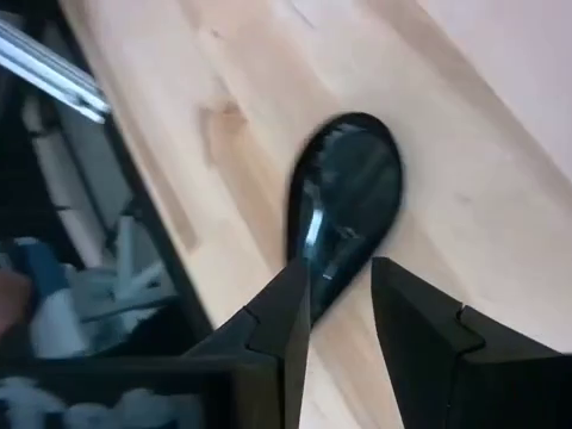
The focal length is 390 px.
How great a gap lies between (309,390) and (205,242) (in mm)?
97

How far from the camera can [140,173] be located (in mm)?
263

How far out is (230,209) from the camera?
0.208m

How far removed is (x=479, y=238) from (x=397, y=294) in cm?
6.1

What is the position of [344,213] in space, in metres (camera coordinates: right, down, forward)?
(0.023, 0.000, 0.148)

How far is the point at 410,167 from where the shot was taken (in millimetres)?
140

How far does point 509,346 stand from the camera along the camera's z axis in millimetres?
60

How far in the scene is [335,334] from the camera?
172 mm

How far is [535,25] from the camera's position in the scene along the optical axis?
10.9 centimetres

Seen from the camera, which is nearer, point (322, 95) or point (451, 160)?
point (451, 160)

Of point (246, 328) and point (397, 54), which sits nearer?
point (246, 328)

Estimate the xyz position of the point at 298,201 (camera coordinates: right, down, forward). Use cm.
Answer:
(0.5, -0.5, 15.9)

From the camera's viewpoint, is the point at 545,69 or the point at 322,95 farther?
the point at 322,95

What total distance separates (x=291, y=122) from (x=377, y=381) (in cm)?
11.8

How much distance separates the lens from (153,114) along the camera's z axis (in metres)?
0.245

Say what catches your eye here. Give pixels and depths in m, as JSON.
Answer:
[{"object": "glossy black teardrop dish", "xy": [342, 209], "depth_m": 0.149}]

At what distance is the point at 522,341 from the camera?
0.062 metres

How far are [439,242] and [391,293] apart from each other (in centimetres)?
5.8
